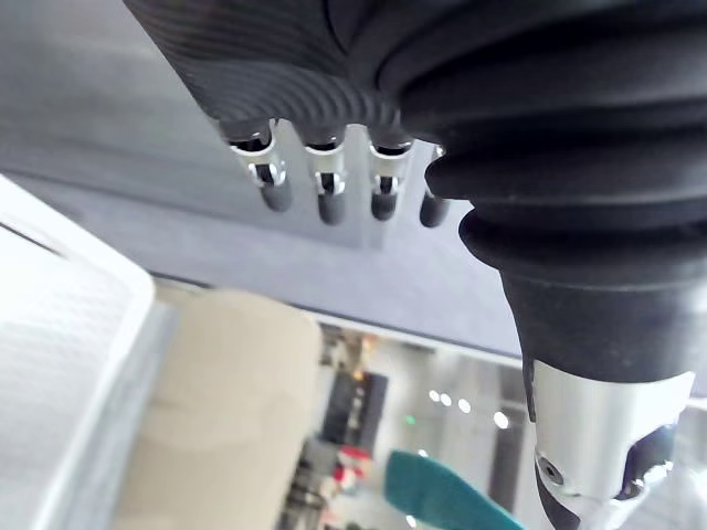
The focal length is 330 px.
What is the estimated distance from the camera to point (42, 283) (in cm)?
32.3

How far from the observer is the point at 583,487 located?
10.5 centimetres

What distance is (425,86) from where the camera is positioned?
0.061 metres

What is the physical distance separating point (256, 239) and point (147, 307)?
0.708 feet

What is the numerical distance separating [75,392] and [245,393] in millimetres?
165

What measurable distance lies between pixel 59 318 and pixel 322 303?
0.307 metres

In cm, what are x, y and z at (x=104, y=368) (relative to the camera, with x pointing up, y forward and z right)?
(-9.6, 34.8, -26.8)

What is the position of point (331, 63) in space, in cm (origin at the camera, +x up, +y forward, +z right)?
(4.7, 7.4, -0.7)

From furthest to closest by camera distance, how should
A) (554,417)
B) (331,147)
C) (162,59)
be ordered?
(162,59) > (331,147) > (554,417)

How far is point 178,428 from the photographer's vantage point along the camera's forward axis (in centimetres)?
39.5

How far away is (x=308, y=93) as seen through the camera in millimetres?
86

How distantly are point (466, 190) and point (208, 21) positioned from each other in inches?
2.50

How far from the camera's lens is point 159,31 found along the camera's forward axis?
73mm

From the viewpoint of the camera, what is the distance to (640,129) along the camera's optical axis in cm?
4.7

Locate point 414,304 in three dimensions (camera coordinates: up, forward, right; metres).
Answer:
(-0.044, 0.521, 0.083)

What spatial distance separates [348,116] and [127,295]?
37.4 cm

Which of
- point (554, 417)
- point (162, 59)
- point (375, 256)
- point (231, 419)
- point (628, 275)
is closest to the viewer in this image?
point (628, 275)

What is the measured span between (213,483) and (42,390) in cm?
20.1

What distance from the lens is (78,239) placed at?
276 mm

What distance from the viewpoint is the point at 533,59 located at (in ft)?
0.153

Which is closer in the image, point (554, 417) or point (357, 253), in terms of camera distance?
point (554, 417)

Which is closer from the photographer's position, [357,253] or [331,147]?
[331,147]

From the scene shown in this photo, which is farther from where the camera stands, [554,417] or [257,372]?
[257,372]
